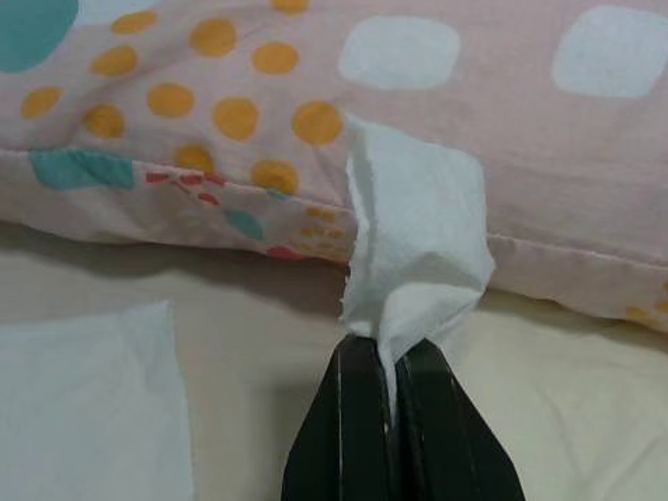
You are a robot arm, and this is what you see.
Tell me the distance between the camera and the crumpled white tissue at column 410, row 236. (Unit: millimeters) Format: JSON
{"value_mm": 95}

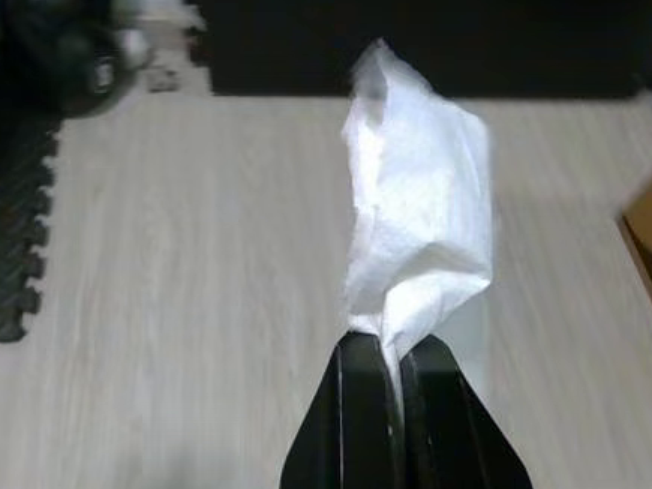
Tell me the distance between the camera and the surface at column 35, row 89. (Unit: millimeters) Format: JSON
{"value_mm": 937}

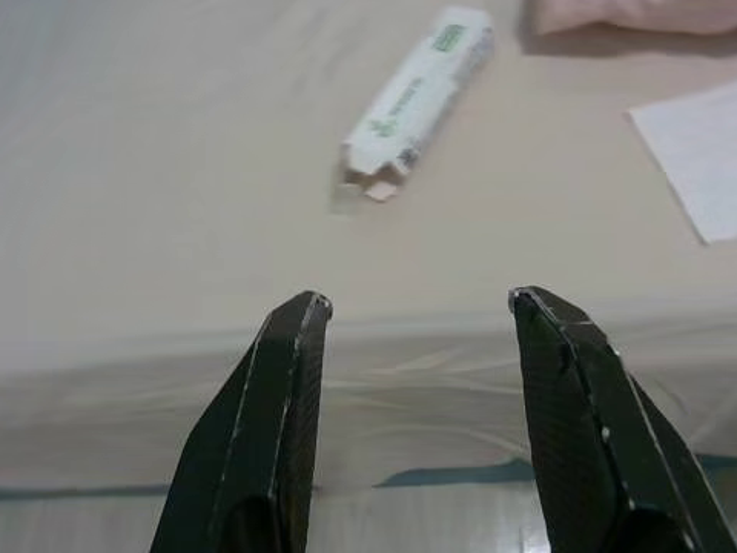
Tell me the distance between the camera and the surface at column 258, row 235. (Unit: millimeters) Format: JSON
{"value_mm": 378}

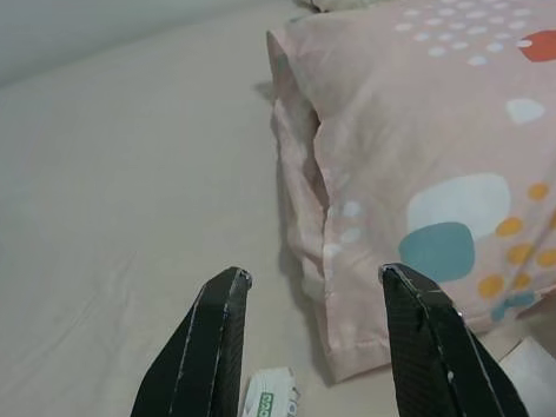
Tell me the distance between the camera and the surface at column 207, row 312. (Unit: millimeters) Format: JSON
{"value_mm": 84}

